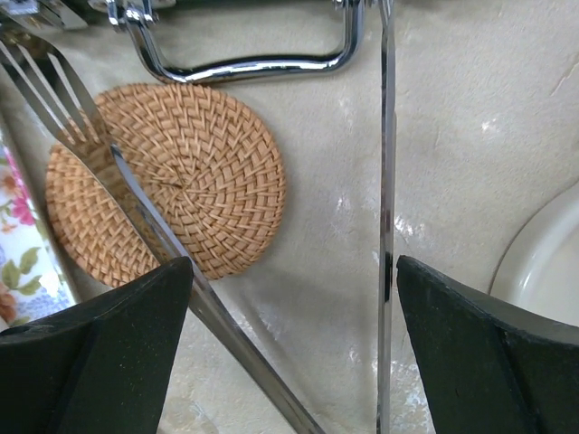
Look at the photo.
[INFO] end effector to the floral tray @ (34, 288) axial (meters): 0.01
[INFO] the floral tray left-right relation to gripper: left
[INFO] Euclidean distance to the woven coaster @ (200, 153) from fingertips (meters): 0.07
